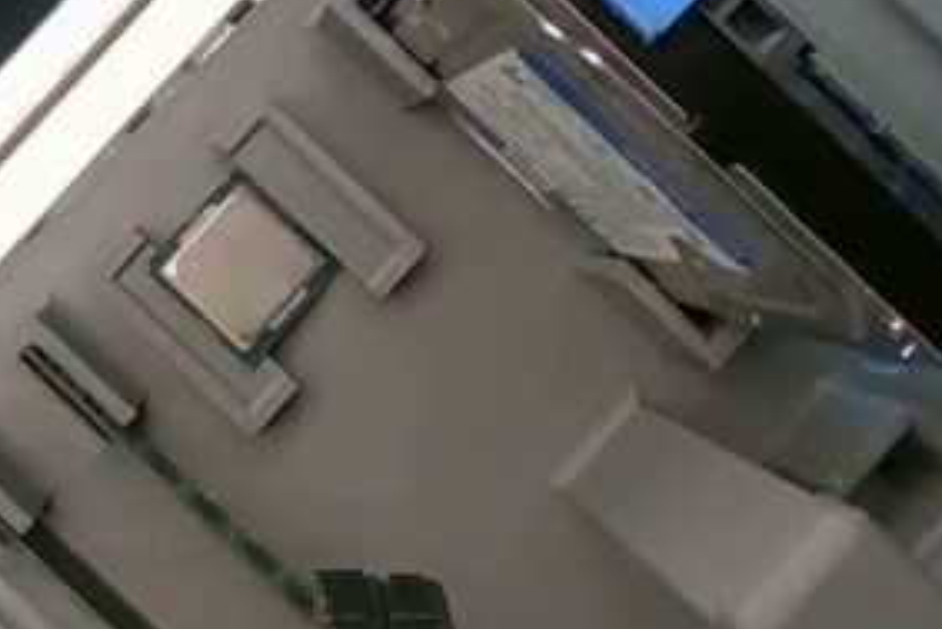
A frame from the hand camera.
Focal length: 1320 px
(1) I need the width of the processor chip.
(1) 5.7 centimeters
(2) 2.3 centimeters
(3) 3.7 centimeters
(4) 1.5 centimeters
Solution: (3)
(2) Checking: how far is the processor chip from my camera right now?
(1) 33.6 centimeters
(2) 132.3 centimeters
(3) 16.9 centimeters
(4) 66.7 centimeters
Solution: (1)
